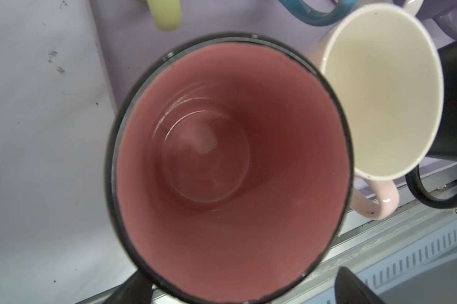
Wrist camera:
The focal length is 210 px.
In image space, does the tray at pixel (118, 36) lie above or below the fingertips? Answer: above
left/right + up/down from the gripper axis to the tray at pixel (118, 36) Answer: 9.1 cm to the left; 9.5 cm up
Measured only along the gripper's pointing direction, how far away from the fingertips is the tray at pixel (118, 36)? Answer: 12.0 cm
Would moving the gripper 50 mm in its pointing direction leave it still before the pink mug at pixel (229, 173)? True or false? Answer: true
